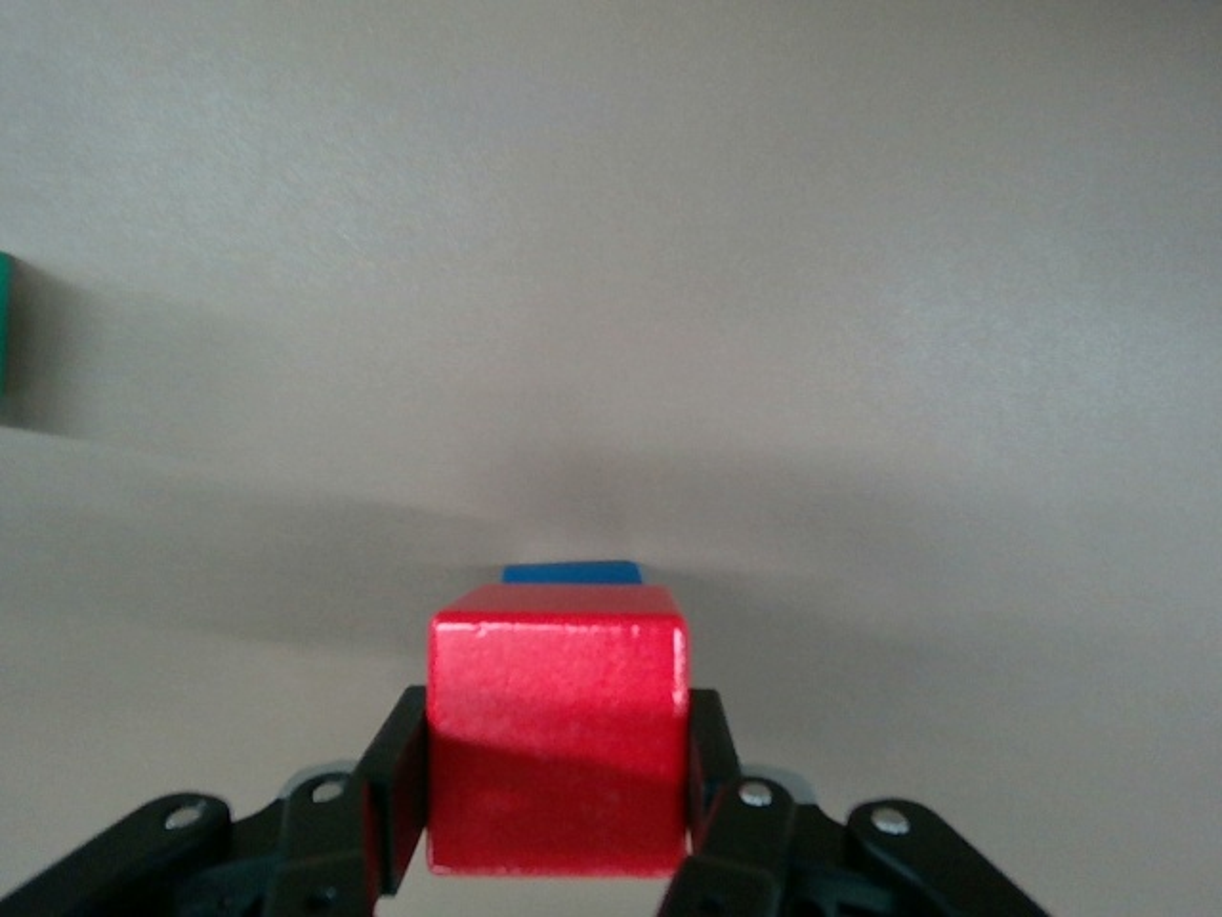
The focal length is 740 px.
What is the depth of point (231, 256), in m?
0.246
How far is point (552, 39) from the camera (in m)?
0.244
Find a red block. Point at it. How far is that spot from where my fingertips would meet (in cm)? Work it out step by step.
Where the fingertips would meet: at (567, 730), depth ≈ 16.4 cm
Red block: at (558, 682), depth ≈ 14.3 cm
Ahead = object depth - fingertip depth = 14.3 - 16.4 = -2.1 cm
Right of the fingertips ≈ 0.0 cm
Down from the fingertips ≈ -1.7 cm
Total distance = sqrt(ahead^2 + right^2 + down^2) = sqrt((-2.1)^2 + 0.0^2 + (-1.7)^2) = 2.7 cm
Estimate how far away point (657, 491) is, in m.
0.272
